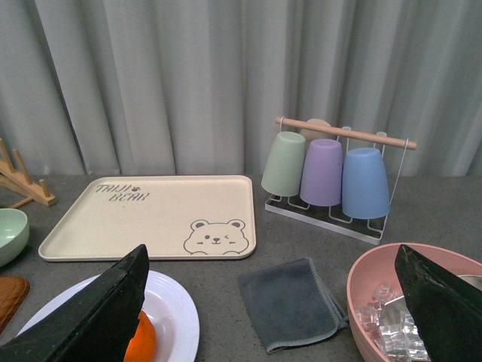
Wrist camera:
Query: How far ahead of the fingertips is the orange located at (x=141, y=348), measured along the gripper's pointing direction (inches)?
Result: 4.6 in
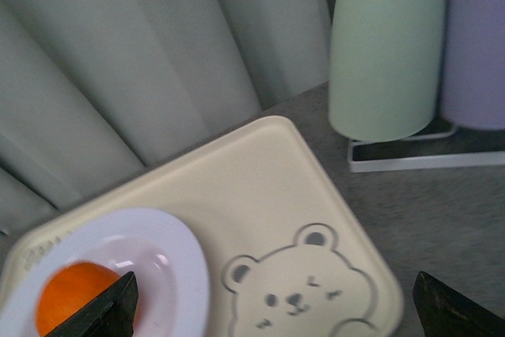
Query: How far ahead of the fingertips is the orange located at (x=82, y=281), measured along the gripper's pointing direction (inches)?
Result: 5.1 in
